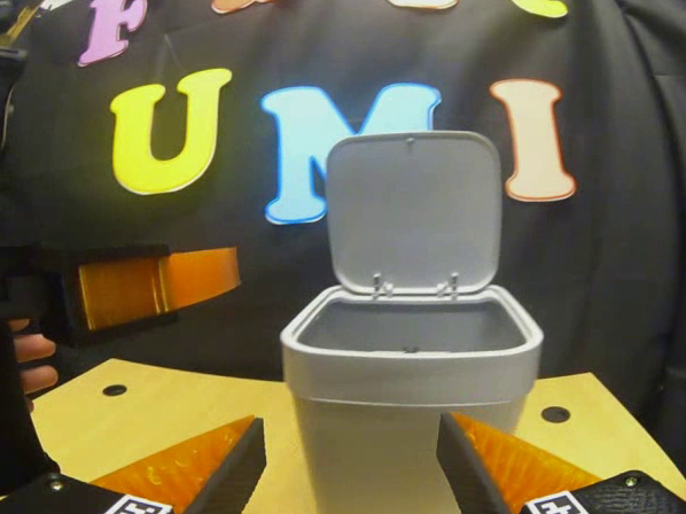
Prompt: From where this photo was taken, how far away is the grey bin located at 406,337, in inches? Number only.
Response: 17.4

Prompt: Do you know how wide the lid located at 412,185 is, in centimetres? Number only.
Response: 20.3

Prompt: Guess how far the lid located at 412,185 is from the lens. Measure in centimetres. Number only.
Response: 39.9

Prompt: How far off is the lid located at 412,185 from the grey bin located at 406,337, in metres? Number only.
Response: 0.209

